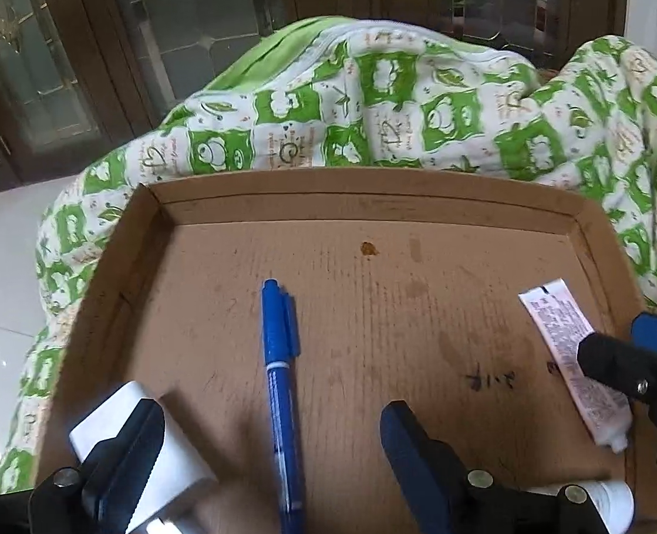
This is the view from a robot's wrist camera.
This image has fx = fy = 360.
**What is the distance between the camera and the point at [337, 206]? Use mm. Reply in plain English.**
From where the picture was taken, the point at [337, 206] is about 224 mm away.

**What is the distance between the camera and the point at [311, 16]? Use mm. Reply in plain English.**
From where the picture was taken, the point at [311, 16] is about 832 mm away.

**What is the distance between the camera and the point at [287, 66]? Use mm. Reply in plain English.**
From where the picture was taken, the point at [287, 66] is about 253 mm away.

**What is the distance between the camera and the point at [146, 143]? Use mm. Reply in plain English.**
From where the picture was taken, the point at [146, 143] is about 230 mm away.

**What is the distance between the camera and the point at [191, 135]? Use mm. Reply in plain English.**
From where the picture was taken, the point at [191, 135] is about 232 mm away.

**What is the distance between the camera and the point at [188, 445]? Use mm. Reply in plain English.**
From where the picture was taken, the point at [188, 445] is about 127 mm away.

